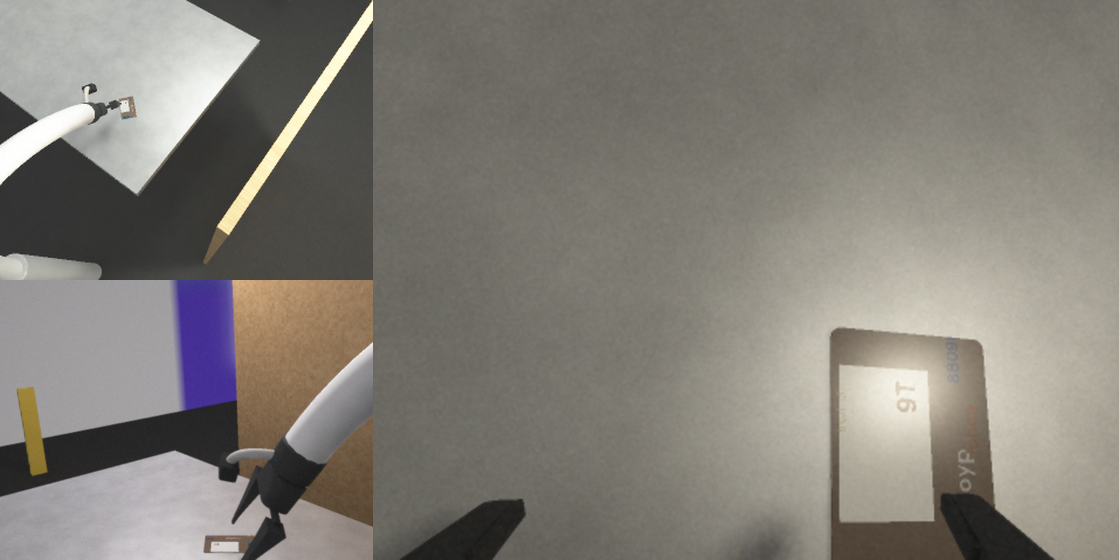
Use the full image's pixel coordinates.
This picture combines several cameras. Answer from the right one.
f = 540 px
Relative to the end effector, the card at [899, 475] falls on the right.
The forward distance from the fingertips along the approach axis to the card at [899, 475] is 2 inches.
